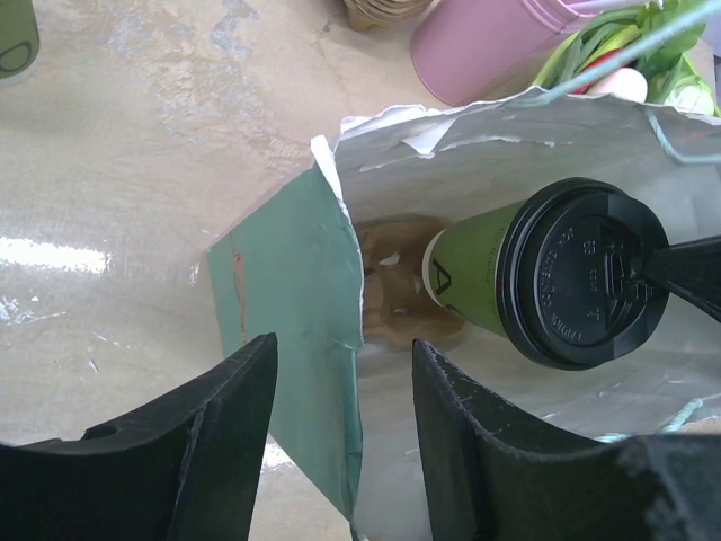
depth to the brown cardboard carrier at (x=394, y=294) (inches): 15
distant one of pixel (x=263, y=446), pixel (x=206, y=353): pixel (x=206, y=353)
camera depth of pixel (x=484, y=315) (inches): 8
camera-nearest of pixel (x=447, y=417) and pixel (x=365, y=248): pixel (x=447, y=417)
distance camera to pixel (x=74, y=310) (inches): 12
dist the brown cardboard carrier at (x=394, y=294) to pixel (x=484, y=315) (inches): 6
